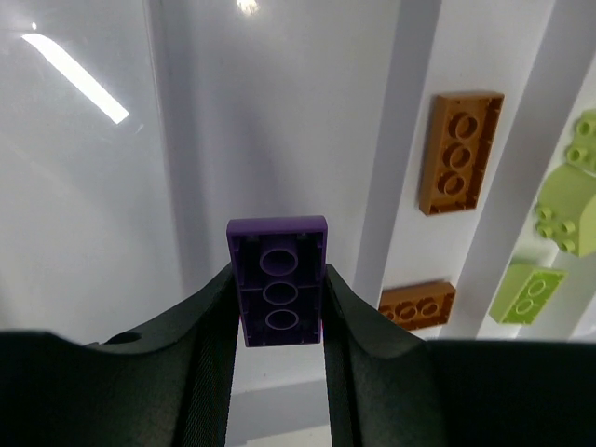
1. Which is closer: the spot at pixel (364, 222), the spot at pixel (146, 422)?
spot at pixel (146, 422)
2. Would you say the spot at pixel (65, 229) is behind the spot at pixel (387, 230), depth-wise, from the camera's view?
no
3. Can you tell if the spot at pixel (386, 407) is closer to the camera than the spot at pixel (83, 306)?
yes
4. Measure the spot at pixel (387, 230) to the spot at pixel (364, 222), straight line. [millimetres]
14
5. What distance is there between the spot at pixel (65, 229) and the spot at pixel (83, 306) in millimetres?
49
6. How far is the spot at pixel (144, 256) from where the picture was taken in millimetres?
191
